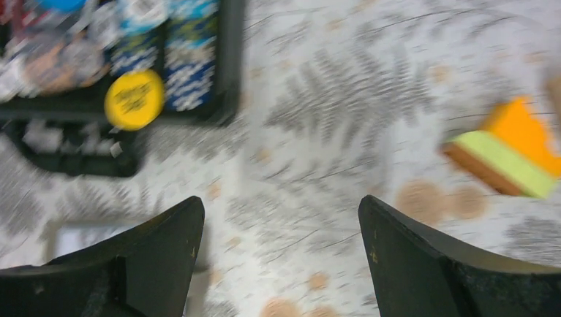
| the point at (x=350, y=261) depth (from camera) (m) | 0.296 |
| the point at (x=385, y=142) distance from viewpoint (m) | 0.293 |
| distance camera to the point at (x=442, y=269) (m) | 0.071 |
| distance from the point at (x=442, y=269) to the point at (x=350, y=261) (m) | 0.238 |
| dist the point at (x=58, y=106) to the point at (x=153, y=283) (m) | 0.268 |
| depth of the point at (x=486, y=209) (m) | 0.278 |
